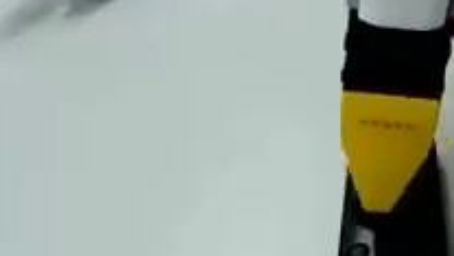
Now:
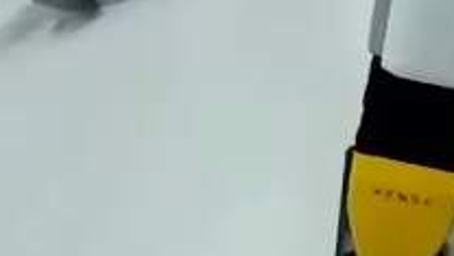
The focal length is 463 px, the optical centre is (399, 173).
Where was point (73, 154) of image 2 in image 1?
[87, 139]
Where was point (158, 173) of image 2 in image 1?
[172, 160]
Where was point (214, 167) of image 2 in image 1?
[229, 154]
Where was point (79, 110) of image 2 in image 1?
[93, 95]
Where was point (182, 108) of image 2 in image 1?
[196, 93]
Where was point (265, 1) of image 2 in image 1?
out of view
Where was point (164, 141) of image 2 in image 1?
[179, 127]
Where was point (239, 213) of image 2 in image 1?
[253, 201]
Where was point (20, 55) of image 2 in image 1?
[33, 39]
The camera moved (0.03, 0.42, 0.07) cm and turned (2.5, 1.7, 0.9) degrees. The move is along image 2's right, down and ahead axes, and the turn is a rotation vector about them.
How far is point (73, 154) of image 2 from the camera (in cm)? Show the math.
Same point in image 1: (87, 139)
Lens distortion: too large to triangulate
Depth ≈ 22.9 cm
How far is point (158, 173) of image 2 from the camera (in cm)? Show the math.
Same point in image 1: (172, 160)
Lens distortion: too large to triangulate
Depth ≈ 21.3 cm
